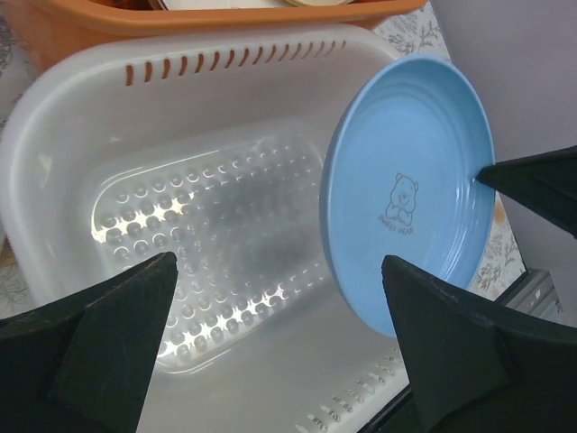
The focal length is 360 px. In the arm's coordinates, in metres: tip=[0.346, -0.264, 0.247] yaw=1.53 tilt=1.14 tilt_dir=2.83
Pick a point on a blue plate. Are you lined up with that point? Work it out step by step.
Blue plate: at (401, 194)
Where the gripper would land if it went straight down: (163, 276)
Error right in the image ≈ 0.136 m
Error up in the image ≈ 0.061 m
Image right, in the arm's axes = (cos(yaw), sin(yaw)) = (cos(1.53), sin(1.53)) = (0.041, 0.999)
Image up, in the arm's axes = (-sin(yaw), cos(yaw)) = (-0.999, 0.041)
Move = error right · image right + error up · image up = 0.136 · (0.041, 0.999) + 0.061 · (-0.999, 0.041) = (-0.055, 0.138) m
Target = tip + move = (0.346, -0.264) + (-0.055, 0.138) = (0.291, -0.126) m
Length of the move = √((-0.055)² + 0.138²) = 0.149 m
Lined up (within 0.02 m)? 0.149 ≥ 0.02, so no
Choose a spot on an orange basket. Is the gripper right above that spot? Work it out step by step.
Orange basket: at (52, 29)
Where the gripper would land if it went straight down: (163, 276)
Error right in the image ≈ -0.100 m
Error up in the image ≈ 0.138 m
Image right, in the arm's axes = (cos(yaw), sin(yaw)) = (cos(1.53), sin(1.53)) = (0.041, 0.999)
Image up, in the arm's axes = (-sin(yaw), cos(yaw)) = (-0.999, 0.041)
Move = error right · image right + error up · image up = -0.100 · (0.041, 0.999) + 0.138 · (-0.999, 0.041) = (-0.142, -0.094) m
Target = tip + move = (0.346, -0.264) + (-0.142, -0.094) = (0.204, -0.358) m
Length of the move = √((-0.142)² + (-0.094)²) = 0.170 m
Lined up (within 0.02 m)? 0.170 ≥ 0.02, so no
